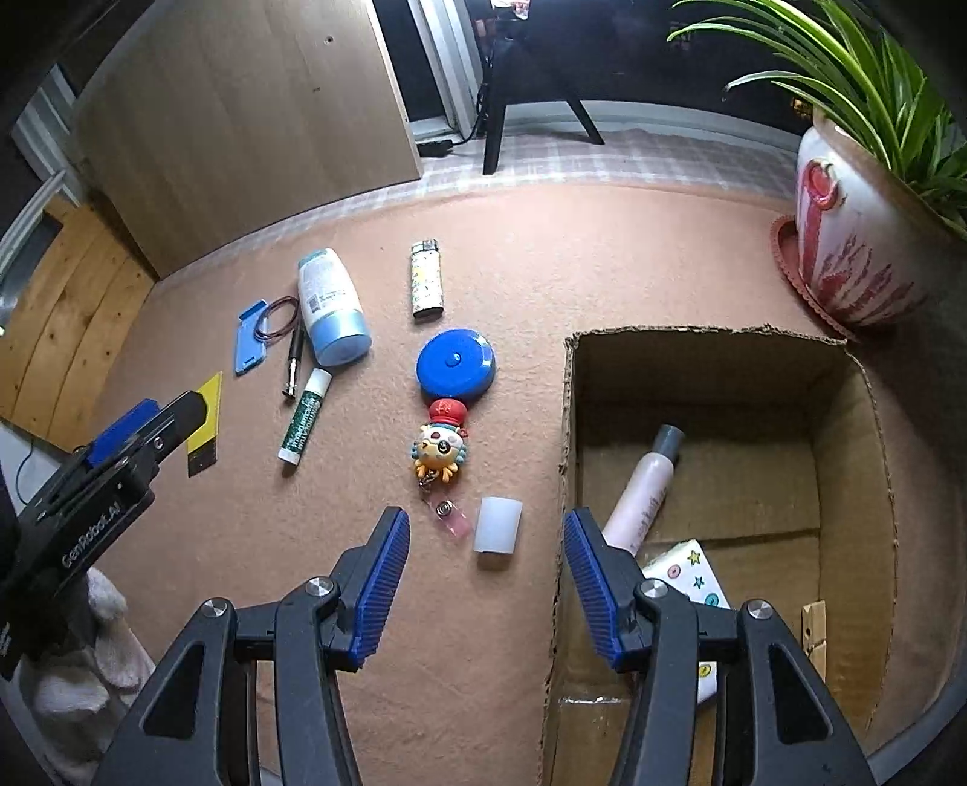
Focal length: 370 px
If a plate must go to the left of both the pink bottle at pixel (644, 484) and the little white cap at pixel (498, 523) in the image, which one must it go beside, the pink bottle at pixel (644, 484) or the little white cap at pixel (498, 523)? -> The little white cap
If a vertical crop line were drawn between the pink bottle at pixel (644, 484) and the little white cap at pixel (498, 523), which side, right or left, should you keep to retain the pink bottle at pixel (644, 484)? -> Right
